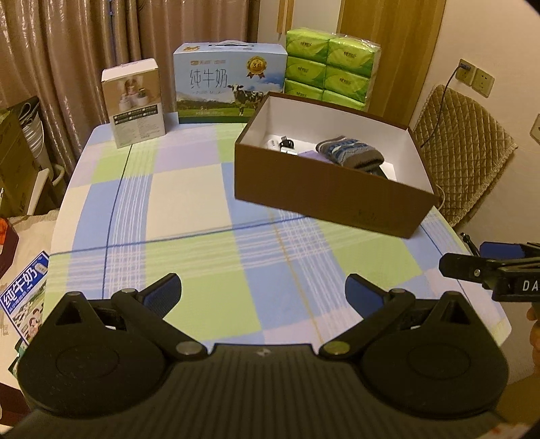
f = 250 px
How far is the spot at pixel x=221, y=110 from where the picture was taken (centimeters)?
60.7
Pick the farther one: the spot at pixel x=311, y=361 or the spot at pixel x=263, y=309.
spot at pixel x=263, y=309
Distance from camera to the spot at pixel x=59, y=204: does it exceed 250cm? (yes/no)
No
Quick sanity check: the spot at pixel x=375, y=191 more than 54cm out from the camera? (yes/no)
No
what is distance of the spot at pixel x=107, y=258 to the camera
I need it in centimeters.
34.5
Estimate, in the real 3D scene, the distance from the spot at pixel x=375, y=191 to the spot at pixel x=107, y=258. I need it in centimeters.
43.8
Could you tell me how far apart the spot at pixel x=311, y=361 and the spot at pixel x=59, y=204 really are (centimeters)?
167.7
